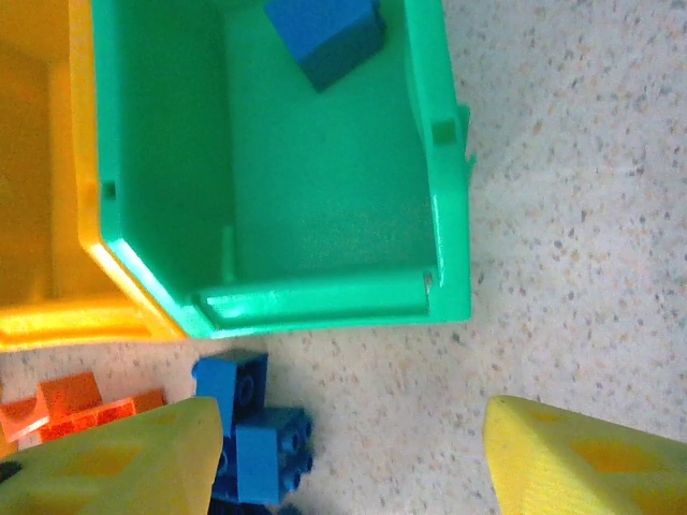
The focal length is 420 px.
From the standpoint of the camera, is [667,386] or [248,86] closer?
[667,386]

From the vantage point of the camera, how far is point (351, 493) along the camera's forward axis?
0.644 ft

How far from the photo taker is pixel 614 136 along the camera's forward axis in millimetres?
174

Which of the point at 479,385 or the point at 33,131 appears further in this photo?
the point at 33,131

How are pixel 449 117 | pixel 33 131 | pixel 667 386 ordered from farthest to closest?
pixel 33 131, pixel 667 386, pixel 449 117

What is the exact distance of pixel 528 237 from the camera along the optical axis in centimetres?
18.1

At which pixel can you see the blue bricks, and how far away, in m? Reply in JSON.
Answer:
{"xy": [258, 435], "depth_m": 0.177}

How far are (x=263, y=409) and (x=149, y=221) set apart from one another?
10.7 cm

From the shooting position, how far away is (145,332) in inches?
7.40

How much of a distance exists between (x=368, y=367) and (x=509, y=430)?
0.120 m

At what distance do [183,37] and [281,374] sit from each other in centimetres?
16.1

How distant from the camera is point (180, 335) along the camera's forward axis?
181 mm

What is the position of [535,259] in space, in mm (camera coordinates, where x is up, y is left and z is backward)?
(1, -82, -180)

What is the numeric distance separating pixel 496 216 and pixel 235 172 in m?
0.128

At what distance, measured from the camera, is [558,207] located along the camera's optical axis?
0.178 m

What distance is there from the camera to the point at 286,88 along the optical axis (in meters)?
0.210

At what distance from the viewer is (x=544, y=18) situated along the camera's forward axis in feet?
0.600

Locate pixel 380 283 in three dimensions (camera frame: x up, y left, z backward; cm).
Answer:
(-0.8, -1.3, -15.2)

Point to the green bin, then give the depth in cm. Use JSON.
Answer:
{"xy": [322, 296], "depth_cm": 16.0}
